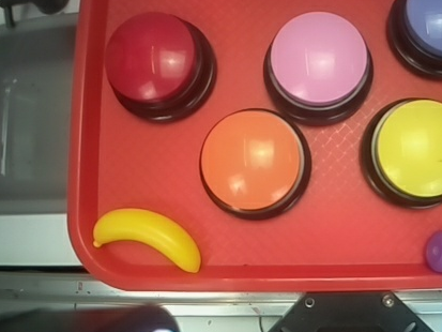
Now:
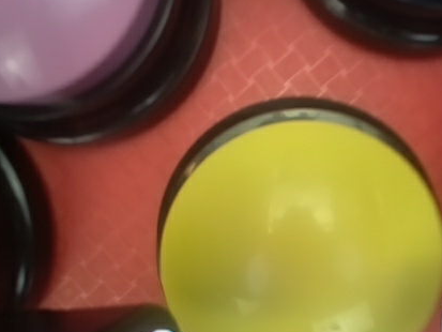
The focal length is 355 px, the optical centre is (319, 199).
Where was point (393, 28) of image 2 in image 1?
[437, 70]
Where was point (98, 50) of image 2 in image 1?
[349, 85]
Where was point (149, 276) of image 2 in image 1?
[348, 179]
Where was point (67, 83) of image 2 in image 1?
[339, 96]
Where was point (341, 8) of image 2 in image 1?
[417, 65]
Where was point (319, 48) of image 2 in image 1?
[408, 81]
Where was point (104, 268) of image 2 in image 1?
[329, 177]
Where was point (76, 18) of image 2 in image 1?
[341, 76]
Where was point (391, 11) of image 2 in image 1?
[436, 64]
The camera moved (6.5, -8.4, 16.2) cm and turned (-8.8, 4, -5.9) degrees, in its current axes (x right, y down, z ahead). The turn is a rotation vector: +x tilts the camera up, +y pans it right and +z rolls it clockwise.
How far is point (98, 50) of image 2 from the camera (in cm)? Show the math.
Same point in image 1: (349, 85)
Lens distortion: too large to triangulate
Estimated depth ≈ 7.7 cm
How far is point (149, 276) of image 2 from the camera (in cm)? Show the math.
Same point in image 1: (348, 179)
Lens distortion: small
With the camera's turn undone = (348, 179) rotated by (8.8, -4, 5.9) degrees = (328, 126)
Disparity in x = 328 - 149 = 179 px
Pixels from centre = 328 - 319 = 9 px
Depth = (focal length × move right - pixels from centre × move ahead) / disparity = (355 × 6.5 - 9 × 16.2) / 179 = (2307.5 - 145.8) / 179 = 2161.7 / 179 = 12.1 cm
